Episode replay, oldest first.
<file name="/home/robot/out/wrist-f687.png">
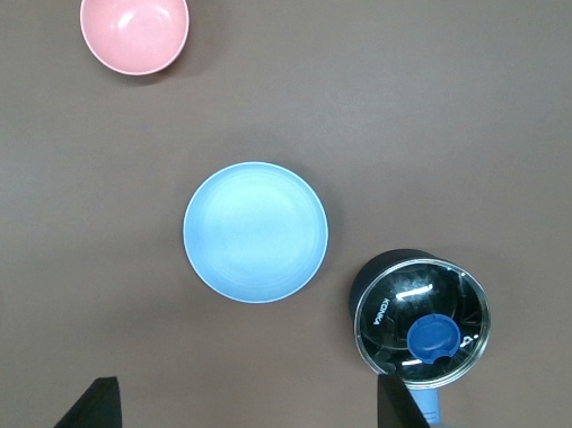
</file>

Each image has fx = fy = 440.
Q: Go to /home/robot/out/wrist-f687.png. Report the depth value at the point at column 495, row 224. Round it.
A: 0.61 m.
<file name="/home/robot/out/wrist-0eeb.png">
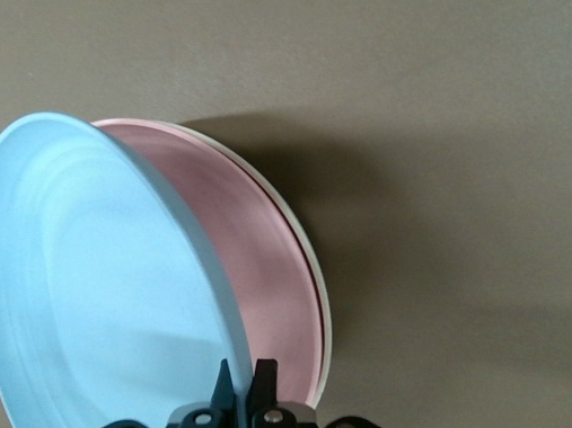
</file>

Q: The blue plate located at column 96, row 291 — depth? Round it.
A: 0.21 m.
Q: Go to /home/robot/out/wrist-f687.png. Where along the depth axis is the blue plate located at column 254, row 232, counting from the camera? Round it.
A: 0.62 m.
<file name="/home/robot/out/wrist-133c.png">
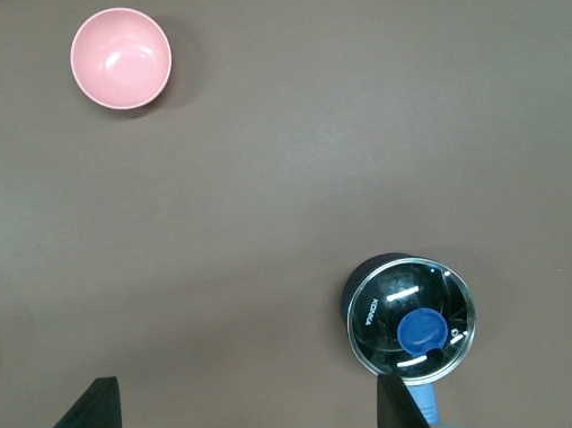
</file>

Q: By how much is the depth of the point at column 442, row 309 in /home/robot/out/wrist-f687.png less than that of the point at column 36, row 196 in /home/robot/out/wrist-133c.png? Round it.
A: 0.09 m.
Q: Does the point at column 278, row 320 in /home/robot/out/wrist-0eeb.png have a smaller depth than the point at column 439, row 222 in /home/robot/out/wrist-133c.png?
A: Yes.
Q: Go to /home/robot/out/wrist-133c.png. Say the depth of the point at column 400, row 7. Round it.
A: 0.64 m.
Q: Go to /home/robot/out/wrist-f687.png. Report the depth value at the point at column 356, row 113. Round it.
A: 0.60 m.
